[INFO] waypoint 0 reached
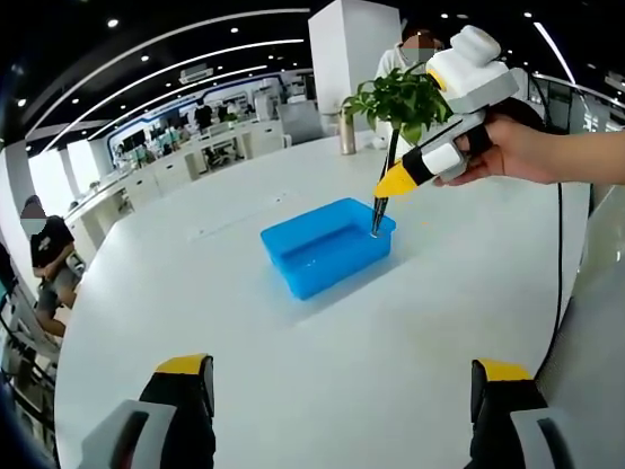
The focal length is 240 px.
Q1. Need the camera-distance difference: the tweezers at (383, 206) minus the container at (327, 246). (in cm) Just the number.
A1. -13.6

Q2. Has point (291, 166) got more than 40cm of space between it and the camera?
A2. yes

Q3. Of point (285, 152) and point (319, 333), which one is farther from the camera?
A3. point (285, 152)

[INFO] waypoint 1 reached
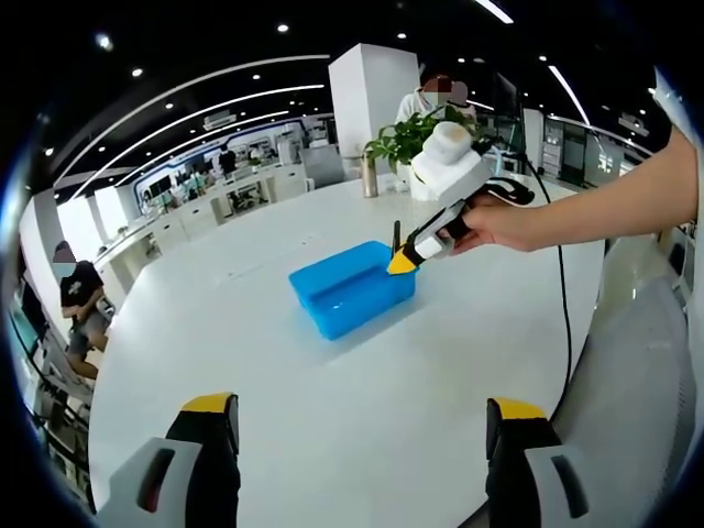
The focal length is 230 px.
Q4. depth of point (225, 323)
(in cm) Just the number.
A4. 35.8

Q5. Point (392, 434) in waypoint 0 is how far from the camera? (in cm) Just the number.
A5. 14.6

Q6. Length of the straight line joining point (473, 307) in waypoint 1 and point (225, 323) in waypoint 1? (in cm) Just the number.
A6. 41.6

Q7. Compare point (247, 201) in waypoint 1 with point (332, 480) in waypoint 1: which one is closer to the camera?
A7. point (332, 480) in waypoint 1

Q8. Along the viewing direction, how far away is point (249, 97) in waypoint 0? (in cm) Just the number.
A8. 451.6

